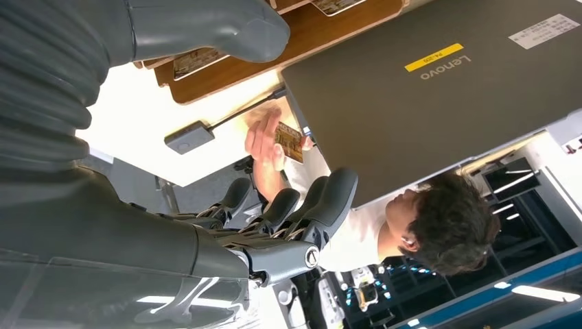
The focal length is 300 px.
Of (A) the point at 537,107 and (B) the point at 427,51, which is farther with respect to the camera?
(B) the point at 427,51

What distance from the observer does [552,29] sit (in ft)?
1.106

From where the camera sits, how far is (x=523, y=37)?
0.345 meters

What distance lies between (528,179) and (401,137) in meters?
3.061

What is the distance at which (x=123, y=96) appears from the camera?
1.285ft

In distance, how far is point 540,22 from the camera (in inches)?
13.73

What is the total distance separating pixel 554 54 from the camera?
0.319 metres

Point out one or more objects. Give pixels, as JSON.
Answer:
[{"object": "brownish ID card", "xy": [289, 140]}]

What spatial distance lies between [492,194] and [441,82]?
2.838 m

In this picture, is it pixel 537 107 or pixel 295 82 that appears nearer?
pixel 537 107

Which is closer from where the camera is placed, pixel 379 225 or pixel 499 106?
pixel 499 106

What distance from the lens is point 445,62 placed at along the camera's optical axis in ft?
1.191

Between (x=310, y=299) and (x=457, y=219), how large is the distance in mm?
1446

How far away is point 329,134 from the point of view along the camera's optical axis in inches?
14.38

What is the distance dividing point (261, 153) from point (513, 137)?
1.217 feet

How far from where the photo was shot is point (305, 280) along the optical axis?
199.2 cm

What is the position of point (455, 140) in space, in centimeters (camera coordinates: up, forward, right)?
(2.8, 30.3, 17.1)

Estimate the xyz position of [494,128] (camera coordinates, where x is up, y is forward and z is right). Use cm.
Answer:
(4.0, 29.6, 20.6)
